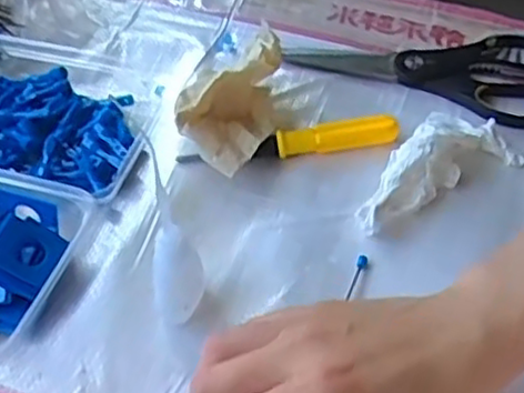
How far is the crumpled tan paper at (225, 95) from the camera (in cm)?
48.9
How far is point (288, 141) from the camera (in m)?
0.477
